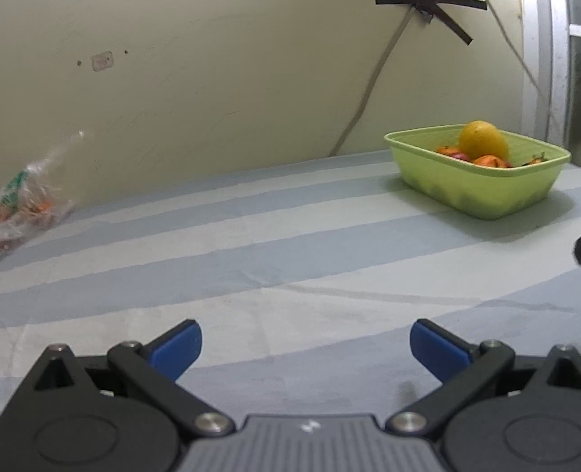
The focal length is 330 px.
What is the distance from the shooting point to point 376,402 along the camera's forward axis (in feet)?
0.456

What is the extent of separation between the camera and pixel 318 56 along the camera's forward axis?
1.437ft

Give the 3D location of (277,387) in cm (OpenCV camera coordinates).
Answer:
(-0.7, 7.6, 15.5)

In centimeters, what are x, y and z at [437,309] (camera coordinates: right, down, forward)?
(8.8, 4.4, 18.5)

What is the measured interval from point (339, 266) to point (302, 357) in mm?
85

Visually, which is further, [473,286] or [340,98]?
[340,98]

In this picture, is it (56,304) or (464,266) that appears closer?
(464,266)

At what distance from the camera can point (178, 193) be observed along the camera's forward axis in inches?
17.45

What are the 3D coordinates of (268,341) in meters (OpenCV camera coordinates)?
(-0.013, 0.060, 0.184)

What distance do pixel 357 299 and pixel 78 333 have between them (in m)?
0.203

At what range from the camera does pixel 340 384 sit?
15.2 cm

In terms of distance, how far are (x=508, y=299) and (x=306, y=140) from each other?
0.388 metres

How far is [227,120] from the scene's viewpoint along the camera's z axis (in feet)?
1.513

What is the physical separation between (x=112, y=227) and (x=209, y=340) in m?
0.256

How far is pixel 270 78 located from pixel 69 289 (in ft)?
1.229

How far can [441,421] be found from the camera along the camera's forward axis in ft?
0.185

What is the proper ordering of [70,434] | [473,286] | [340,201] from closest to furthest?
[70,434]
[473,286]
[340,201]

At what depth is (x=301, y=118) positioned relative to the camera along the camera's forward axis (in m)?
0.480

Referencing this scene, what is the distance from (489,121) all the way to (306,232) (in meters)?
0.486

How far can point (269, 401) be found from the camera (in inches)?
5.85

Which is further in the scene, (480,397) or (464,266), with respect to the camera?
(464,266)

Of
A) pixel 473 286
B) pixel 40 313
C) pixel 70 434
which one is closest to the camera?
pixel 70 434

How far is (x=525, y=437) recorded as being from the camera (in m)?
0.043
